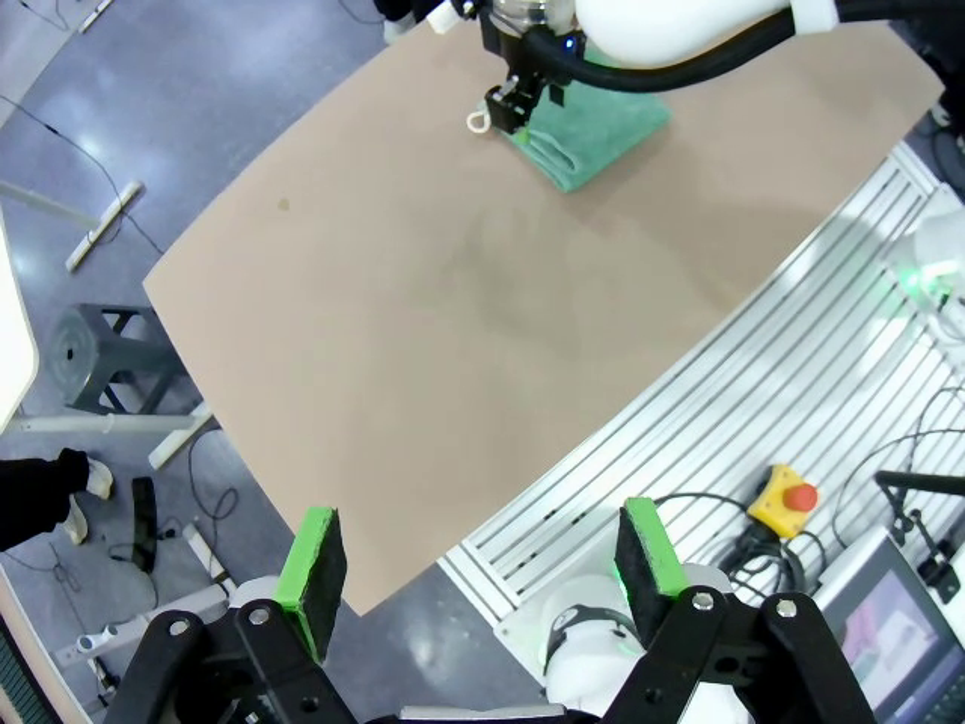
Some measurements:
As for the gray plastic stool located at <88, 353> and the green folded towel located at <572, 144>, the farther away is the gray plastic stool.
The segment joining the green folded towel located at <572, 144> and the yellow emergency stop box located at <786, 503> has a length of 53.8 cm.
